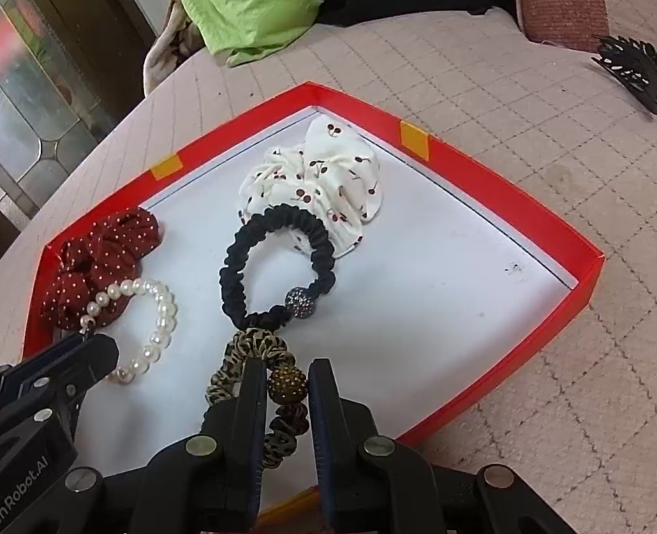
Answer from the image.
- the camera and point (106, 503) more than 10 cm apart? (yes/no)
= no
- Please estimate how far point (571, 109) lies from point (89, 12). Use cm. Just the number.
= 99.1
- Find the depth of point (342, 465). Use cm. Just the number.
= 7.2
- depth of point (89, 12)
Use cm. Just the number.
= 66.3
